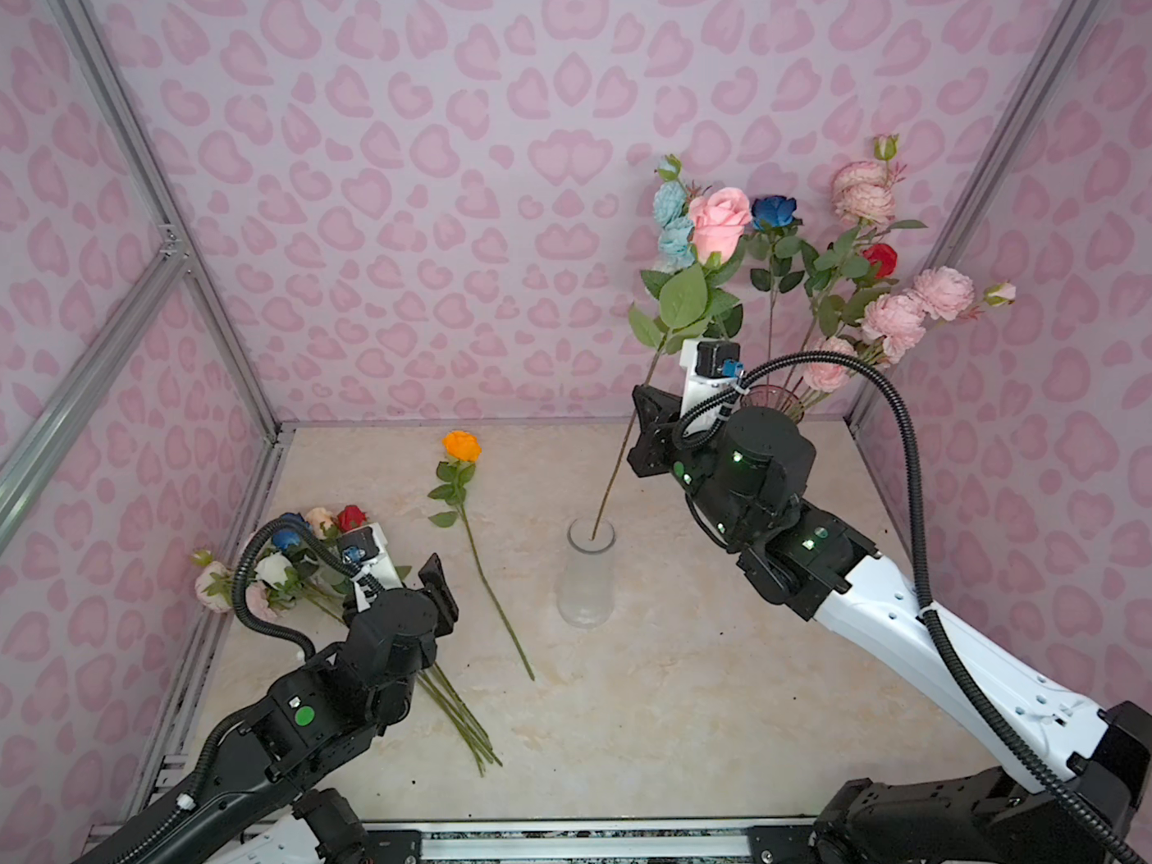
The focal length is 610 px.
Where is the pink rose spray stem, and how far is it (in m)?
(864, 192), 0.832 m
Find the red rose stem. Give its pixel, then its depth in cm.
(883, 260), 90.7 cm
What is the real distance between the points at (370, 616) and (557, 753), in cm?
44.8
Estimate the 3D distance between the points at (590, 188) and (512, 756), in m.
0.824
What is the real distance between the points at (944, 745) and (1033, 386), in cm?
51.0
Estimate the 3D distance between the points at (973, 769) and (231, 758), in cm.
91.1
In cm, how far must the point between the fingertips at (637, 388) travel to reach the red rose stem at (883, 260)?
51.3
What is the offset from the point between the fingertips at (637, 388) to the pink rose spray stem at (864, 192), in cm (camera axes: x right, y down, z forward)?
33.4, -28.7, 15.4
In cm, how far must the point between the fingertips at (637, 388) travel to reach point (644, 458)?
11.1
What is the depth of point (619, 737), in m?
0.850
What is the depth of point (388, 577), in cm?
62.1
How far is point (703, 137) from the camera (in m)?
0.872
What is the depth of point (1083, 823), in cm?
34.7
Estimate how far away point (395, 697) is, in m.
0.535
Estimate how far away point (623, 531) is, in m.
1.076
